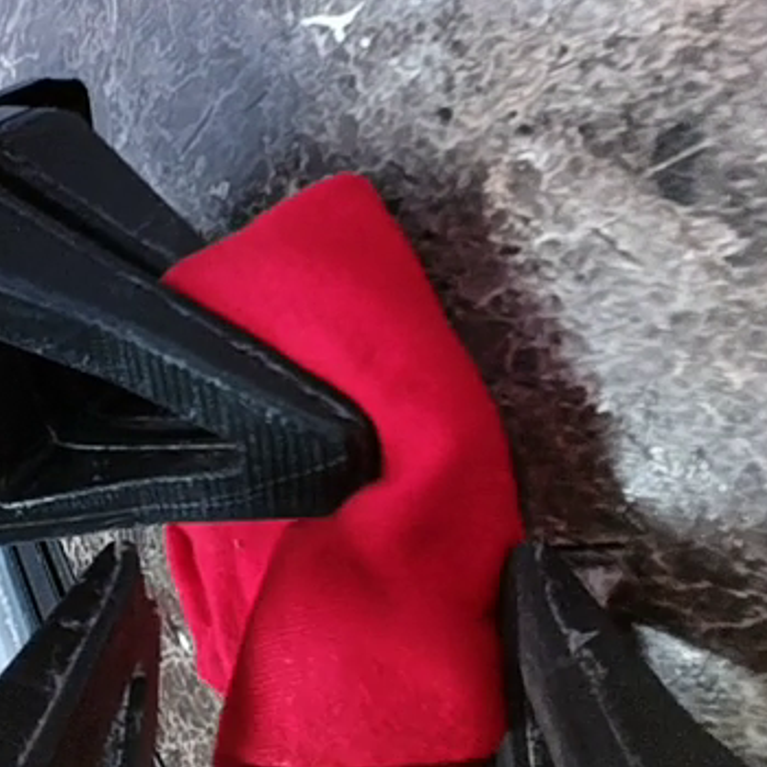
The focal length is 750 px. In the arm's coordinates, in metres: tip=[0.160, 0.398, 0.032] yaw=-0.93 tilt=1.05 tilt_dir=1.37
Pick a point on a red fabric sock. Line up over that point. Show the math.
Red fabric sock: at (345, 627)
Where the gripper would land: (362, 556)
Offset right in the picture ≈ 0.000 m
Offset up in the picture ≈ -0.008 m
Picture right, in the arm's axes = (cos(yaw), sin(yaw)) = (cos(-0.93), sin(-0.93)) = (0.598, -0.802)
Picture up, in the arm's axes = (-sin(yaw), cos(yaw)) = (0.802, 0.598)
Move = offset right · picture right + offset up · picture up = 0.000 · (0.598, -0.802) + (-0.008) · (0.802, 0.598) = (-0.006, -0.005) m
New position = tip + move = (0.160, 0.398) + (-0.006, -0.005) = (0.154, 0.393) m
Distance to move = √((-0.006)² + (-0.005)²) = 0.008 m
Already lined up (within 0.02 m)? 0.008 < 0.02, so yes
